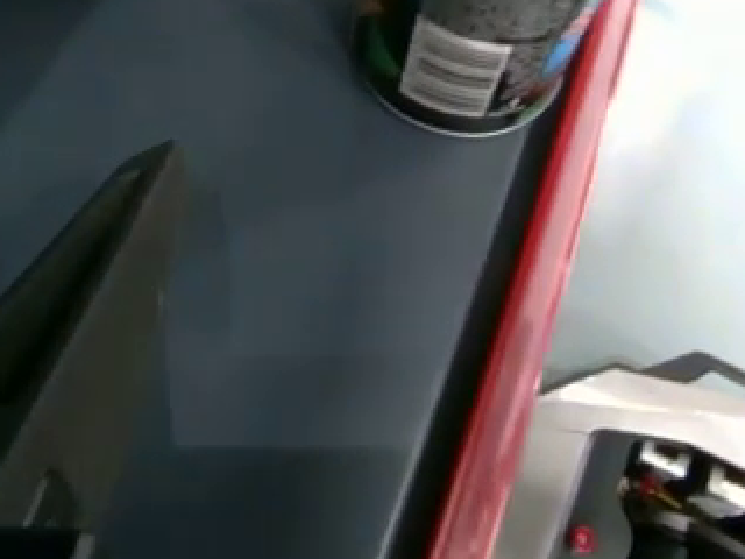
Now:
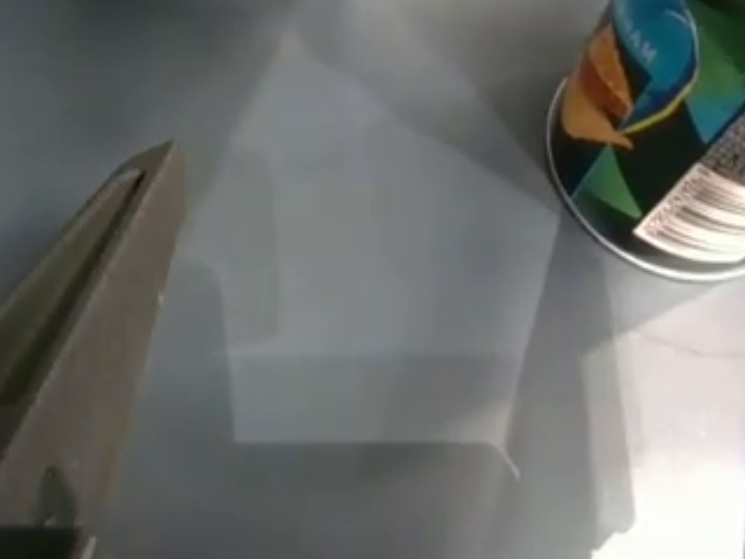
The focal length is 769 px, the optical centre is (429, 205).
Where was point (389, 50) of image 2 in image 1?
out of view
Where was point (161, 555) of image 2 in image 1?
[12, 268]
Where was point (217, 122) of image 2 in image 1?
out of view
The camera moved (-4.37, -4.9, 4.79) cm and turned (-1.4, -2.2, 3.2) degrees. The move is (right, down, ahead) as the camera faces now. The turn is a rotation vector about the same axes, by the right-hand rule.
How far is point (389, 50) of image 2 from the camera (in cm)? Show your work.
In image 1: out of view, so can't triangulate
Estimated depth ≈ 19.6 cm
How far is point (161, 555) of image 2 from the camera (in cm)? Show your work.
In image 1: (12, 268)
Lens distortion: small
With the camera's turn undone = (12, 268) rotated by (1.4, 2.2, -3.2) degrees = (54, 270)
Disparity in y = 270 - 555 = -285 px
Pixels from centre = 270 - 205 = 65 px
Depth = (focal length × move down - pixels from centre × move ahead) / disparity = (769 × (-4.9) - 65 × 4.79) / (-285) = (-3768.1 - 311.35) / (-285) = -4079.45 / (-285) = 14.3 cm
